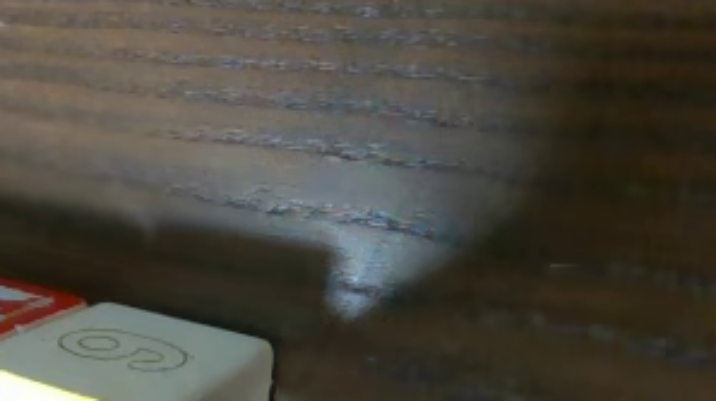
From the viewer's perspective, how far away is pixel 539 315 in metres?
0.099

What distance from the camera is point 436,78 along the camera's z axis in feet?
0.324

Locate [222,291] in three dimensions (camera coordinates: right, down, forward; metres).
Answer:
(-0.020, 0.013, 0.110)

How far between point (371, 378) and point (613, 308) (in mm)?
31

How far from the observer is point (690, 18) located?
91mm

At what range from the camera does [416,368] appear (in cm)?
10.4

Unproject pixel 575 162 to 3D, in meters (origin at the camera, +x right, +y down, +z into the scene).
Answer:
(0.025, -0.004, 0.096)

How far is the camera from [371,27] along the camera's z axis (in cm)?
10.0

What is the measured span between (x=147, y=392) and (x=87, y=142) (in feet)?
0.149

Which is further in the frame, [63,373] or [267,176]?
[267,176]

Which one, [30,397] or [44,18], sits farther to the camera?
[44,18]

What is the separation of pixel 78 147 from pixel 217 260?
0.028 m

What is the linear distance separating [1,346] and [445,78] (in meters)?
0.063

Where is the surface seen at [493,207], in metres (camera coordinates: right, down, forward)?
(0.016, 0.001, 0.099)

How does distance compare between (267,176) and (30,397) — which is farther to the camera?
(267,176)

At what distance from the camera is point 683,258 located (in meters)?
0.094

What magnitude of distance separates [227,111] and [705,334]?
0.064 metres

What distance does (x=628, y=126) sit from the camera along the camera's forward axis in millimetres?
94

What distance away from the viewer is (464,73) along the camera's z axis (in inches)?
3.84

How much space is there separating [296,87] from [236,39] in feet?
0.036

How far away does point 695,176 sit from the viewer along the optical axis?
93mm
